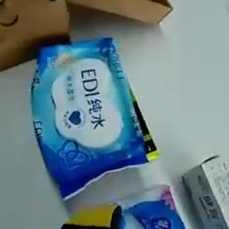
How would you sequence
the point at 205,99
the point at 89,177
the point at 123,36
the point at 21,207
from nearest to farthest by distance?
the point at 89,177, the point at 21,207, the point at 205,99, the point at 123,36

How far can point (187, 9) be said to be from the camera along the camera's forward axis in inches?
14.32

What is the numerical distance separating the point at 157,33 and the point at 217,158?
22.8 centimetres

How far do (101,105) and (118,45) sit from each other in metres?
0.122

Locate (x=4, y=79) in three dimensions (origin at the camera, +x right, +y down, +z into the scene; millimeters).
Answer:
(-168, -47, 302)

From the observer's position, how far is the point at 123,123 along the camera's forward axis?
23.9 cm

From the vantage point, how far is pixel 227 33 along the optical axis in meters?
0.344

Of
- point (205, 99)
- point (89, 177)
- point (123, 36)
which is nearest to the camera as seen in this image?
point (89, 177)

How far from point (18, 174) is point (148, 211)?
0.532ft

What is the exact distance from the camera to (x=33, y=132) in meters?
0.271

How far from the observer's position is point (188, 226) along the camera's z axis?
0.222 m

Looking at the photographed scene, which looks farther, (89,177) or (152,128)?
(152,128)

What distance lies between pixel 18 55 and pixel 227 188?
0.309m

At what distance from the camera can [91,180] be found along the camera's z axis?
8.35 inches

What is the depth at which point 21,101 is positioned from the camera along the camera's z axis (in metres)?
0.288

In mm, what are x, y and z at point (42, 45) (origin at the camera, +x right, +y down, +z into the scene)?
(-106, -92, 295)

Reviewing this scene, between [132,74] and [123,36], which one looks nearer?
[132,74]

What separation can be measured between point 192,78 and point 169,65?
39 mm

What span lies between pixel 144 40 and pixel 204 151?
188mm

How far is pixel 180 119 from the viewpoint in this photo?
27.7 cm

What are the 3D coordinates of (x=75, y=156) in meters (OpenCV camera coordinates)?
(-0.041, 0.042, 0.225)

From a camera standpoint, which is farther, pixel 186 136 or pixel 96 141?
pixel 186 136

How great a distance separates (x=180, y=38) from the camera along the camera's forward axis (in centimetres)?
33.4
